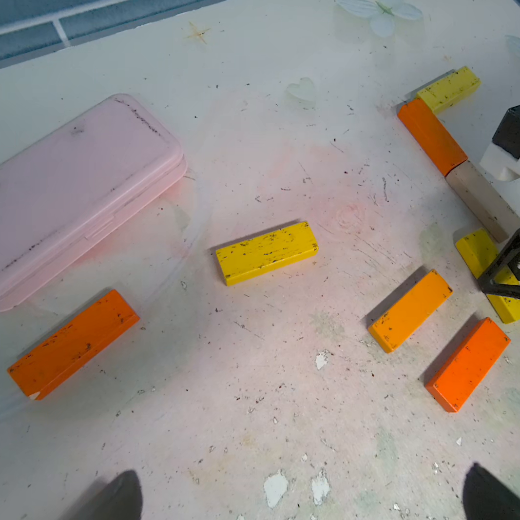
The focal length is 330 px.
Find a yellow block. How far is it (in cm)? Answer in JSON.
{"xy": [284, 246], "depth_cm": 29.6}
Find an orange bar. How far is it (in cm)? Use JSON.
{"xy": [47, 366], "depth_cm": 24.2}
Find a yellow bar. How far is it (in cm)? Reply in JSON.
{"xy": [476, 248], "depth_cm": 32.7}
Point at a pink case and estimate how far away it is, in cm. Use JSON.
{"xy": [8, 232], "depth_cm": 24.9}
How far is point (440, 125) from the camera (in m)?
0.362
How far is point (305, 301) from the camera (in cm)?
29.8
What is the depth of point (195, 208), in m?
0.308
